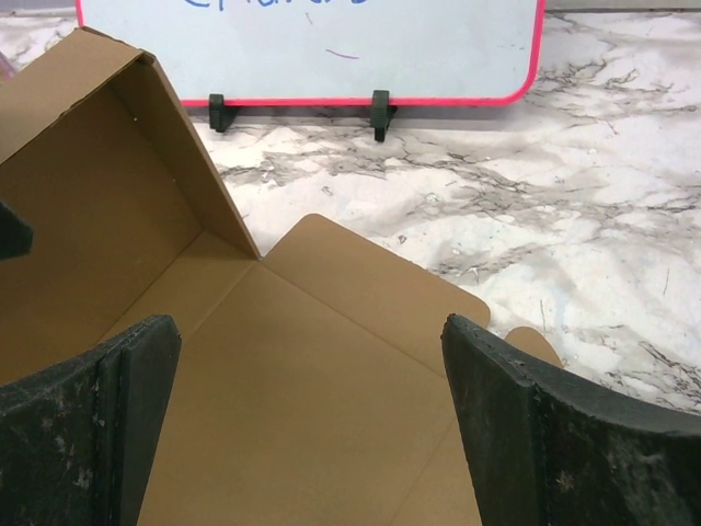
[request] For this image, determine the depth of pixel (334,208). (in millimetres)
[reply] Roughly 387mm.
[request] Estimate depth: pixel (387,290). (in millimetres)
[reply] Roughly 343mm from the viewpoint.
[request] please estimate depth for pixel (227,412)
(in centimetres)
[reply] Estimated at 31.1cm.
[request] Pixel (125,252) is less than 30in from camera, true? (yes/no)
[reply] Yes.
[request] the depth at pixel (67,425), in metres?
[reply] 0.084m or so.
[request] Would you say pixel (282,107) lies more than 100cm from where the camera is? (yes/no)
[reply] No.
